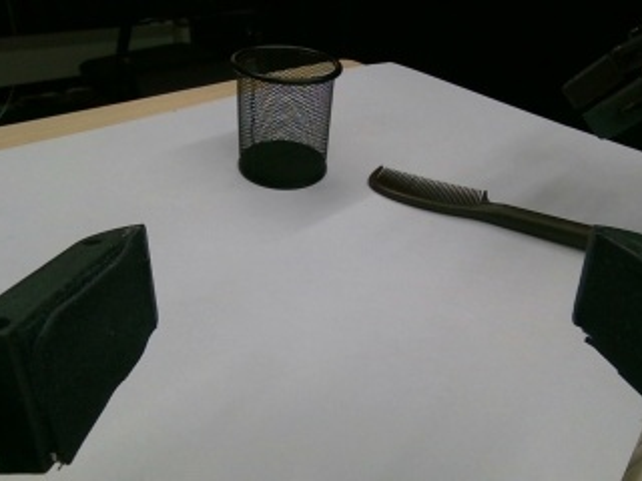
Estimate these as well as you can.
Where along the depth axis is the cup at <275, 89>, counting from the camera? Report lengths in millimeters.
approx. 328 mm
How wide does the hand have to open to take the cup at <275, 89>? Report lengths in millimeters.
approx. 75 mm
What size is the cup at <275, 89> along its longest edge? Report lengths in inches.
approx. 5.0 in
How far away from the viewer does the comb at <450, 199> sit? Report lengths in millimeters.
approx. 388 mm
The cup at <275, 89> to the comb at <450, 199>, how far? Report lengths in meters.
approx. 0.177 m
